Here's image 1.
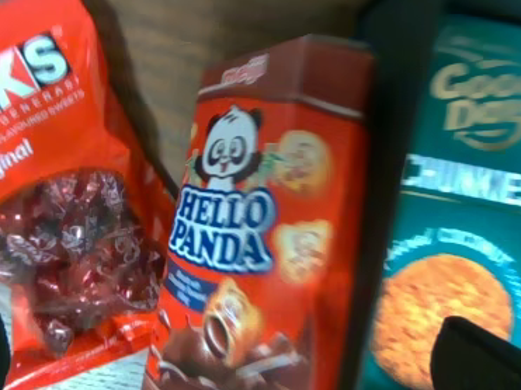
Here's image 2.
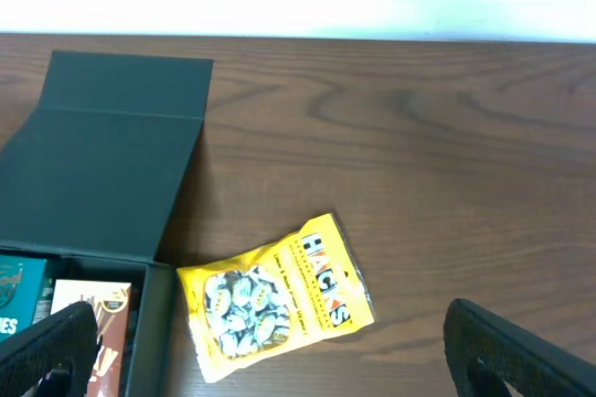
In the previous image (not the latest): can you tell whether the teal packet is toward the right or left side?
Right.
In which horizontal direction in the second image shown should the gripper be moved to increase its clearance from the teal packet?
Right.
